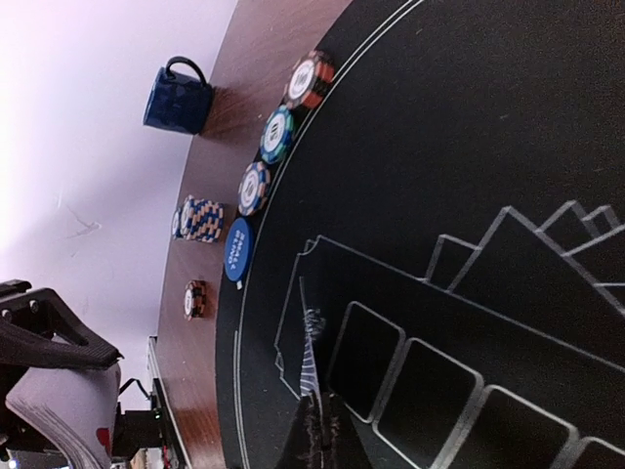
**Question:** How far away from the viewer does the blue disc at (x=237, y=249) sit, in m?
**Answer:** 0.245

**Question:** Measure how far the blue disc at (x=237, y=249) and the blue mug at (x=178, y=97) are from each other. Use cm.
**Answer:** 28.0

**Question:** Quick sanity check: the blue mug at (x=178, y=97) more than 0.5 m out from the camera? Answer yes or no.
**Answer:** no

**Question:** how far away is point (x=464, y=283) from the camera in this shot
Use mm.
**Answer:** 100

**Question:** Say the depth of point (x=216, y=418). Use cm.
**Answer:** 26.2

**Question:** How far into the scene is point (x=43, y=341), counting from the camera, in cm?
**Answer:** 10.8

